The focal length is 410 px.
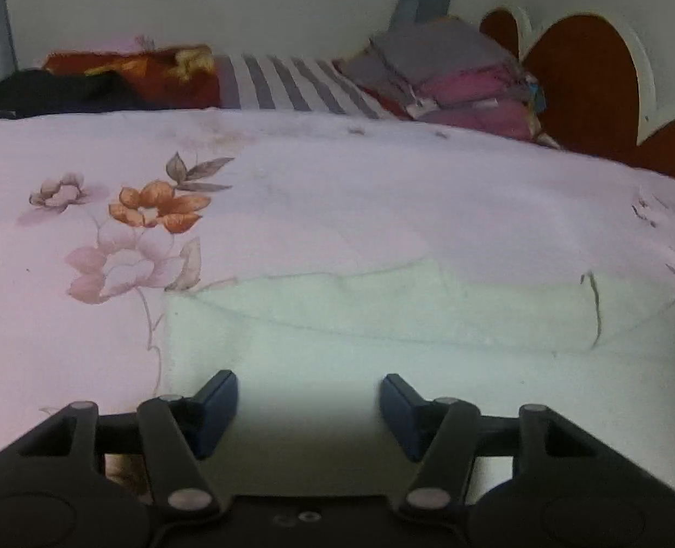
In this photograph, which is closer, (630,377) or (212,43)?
(630,377)

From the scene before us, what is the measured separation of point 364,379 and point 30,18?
1.862 metres

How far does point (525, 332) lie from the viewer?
21.3 cm

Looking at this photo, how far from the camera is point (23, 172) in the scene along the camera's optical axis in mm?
217

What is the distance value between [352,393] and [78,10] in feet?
5.900

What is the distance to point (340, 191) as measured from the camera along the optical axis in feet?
0.893

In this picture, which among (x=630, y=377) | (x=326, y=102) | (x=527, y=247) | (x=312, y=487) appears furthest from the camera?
(x=326, y=102)

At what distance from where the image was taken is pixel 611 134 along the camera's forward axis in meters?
1.111

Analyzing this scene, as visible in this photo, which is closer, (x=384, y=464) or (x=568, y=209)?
(x=384, y=464)

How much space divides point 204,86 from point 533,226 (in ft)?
2.895

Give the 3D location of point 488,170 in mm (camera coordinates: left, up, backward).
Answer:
(-144, 99, -361)

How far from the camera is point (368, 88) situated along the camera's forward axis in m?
1.359

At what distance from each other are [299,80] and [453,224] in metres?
1.264

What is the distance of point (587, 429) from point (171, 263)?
23.0cm

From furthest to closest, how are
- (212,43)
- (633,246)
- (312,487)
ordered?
1. (212,43)
2. (633,246)
3. (312,487)

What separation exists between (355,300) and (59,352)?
141 millimetres

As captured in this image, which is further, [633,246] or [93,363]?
[633,246]

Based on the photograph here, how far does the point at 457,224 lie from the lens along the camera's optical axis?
276 millimetres

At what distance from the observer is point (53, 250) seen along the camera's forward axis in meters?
0.176

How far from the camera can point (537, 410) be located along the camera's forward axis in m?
0.096

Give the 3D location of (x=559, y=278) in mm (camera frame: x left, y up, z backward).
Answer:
(-160, -2, -262)

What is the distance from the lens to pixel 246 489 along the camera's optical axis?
12.4 cm

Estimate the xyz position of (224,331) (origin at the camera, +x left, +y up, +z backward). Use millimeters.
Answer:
(48, -25, -169)
